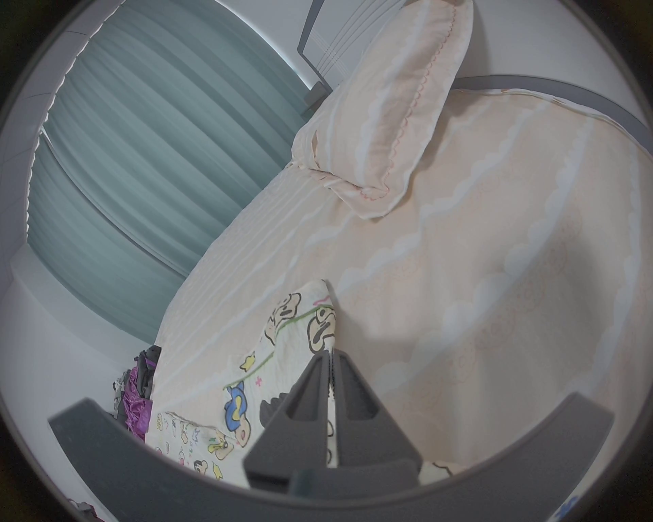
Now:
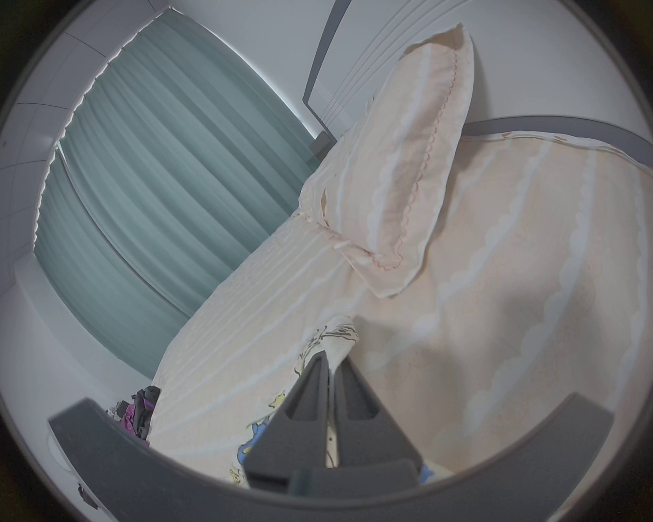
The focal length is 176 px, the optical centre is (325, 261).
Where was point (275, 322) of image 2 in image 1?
[265, 259]
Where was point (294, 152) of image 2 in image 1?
[288, 103]
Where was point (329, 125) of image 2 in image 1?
[325, 75]
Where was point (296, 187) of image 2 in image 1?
[290, 140]
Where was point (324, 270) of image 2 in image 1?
[313, 206]
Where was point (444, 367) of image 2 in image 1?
[424, 278]
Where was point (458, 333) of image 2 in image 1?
[439, 248]
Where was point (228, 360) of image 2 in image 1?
[221, 302]
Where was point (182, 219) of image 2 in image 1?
[172, 178]
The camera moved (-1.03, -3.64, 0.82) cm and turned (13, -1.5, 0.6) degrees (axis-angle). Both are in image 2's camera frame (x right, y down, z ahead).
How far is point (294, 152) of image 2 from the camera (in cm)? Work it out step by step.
In image 1: (288, 103)
Lens distortion: too large to triangulate
Depth by eye ≈ 116.0 cm
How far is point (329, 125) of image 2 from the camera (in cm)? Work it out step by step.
In image 1: (325, 75)
Lens distortion: too large to triangulate
Depth by eye ≈ 75.3 cm
